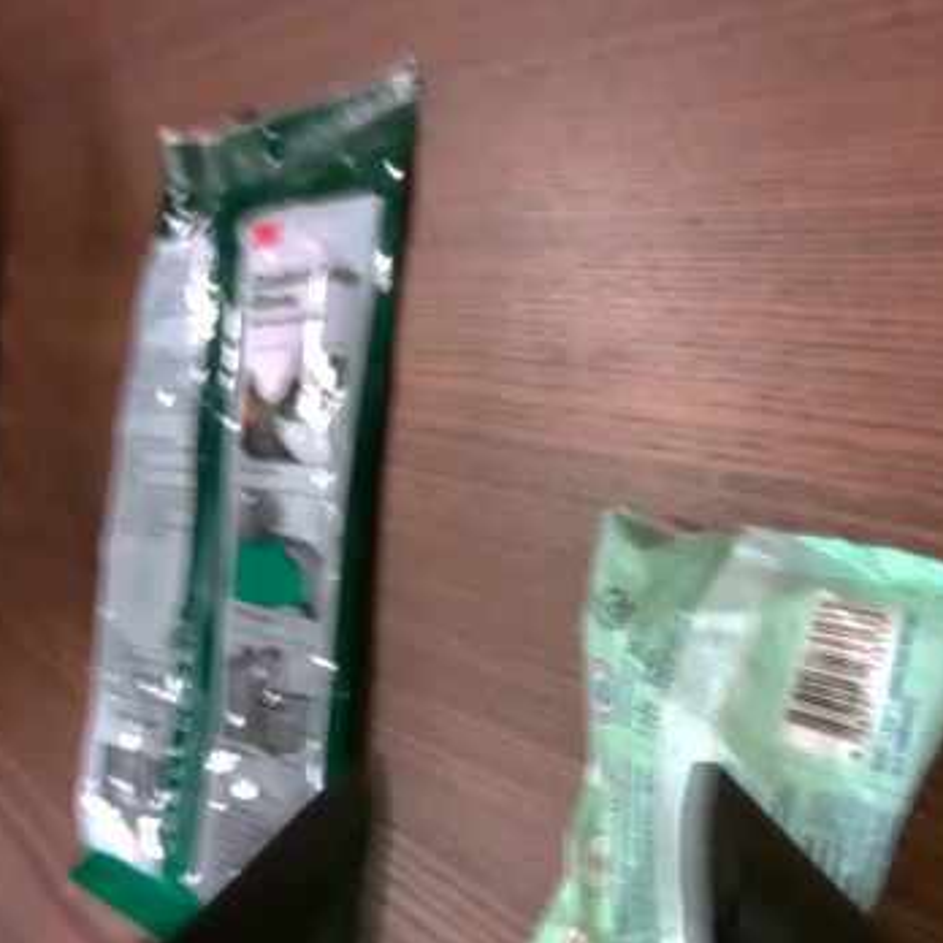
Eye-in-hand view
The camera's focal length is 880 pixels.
[request] Please, the length of the barcode seen at column 854, row 632? In inches, please.
[reply] 1.0
[request] how wide the barcode seen at column 854, row 632 is? In inches, please.
[reply] 0.5
